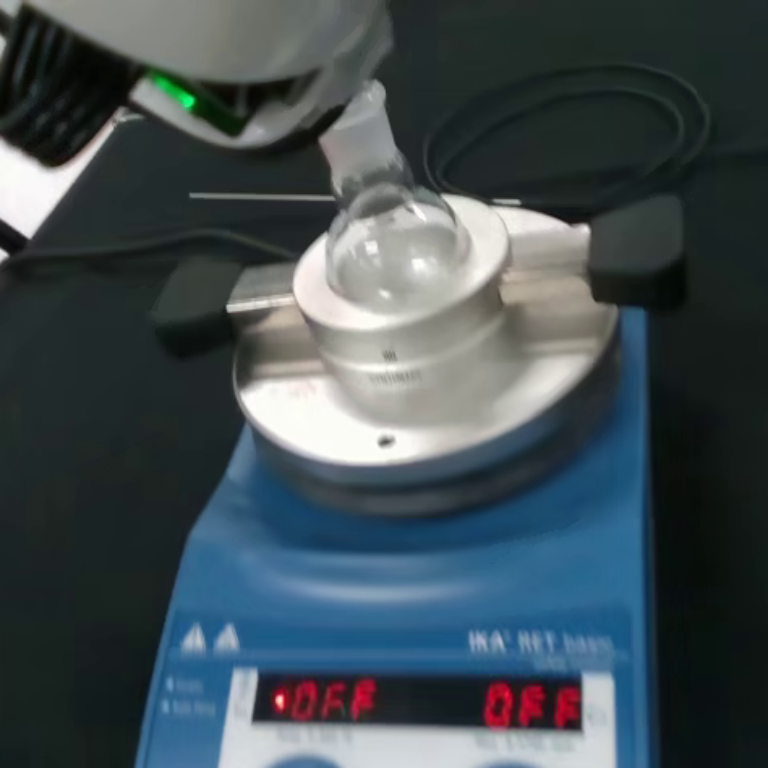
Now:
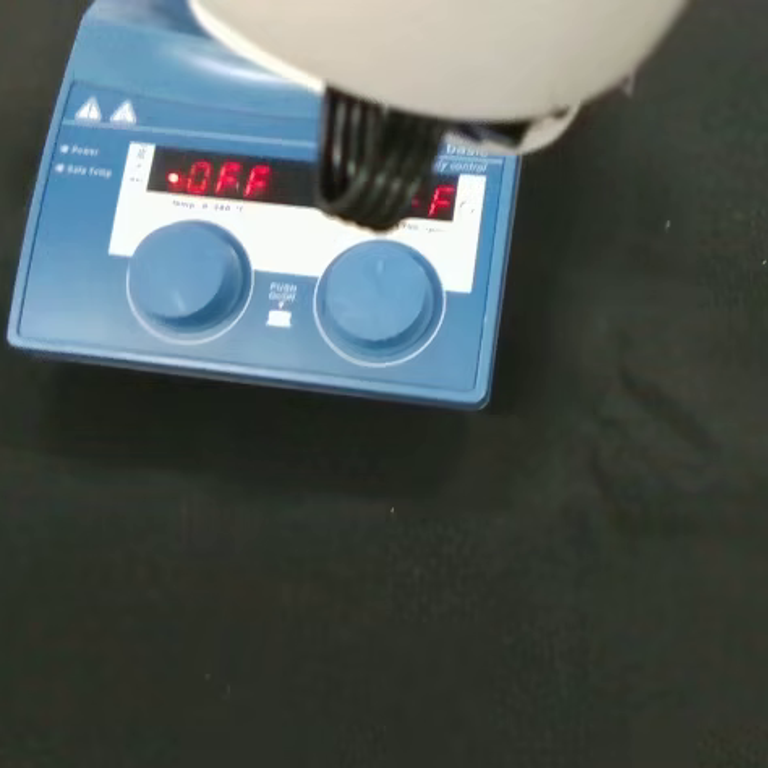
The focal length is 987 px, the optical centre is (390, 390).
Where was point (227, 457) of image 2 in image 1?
out of view
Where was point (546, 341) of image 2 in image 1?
out of view
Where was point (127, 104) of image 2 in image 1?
[229, 627]
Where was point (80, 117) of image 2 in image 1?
[185, 648]
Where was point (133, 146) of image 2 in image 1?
[236, 674]
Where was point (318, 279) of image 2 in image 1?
out of view
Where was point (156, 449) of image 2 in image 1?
out of view
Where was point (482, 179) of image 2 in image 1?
[605, 673]
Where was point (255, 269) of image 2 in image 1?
out of view
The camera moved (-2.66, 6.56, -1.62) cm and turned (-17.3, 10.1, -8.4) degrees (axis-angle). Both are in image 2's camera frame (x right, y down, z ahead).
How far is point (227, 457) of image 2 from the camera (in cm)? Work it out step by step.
Same point in image 1: out of view, so can't triangulate
Estimated depth ≈ 33.3 cm
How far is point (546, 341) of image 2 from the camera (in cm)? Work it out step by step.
Same point in image 1: out of view, so can't triangulate
Estimated depth ≈ 35.2 cm
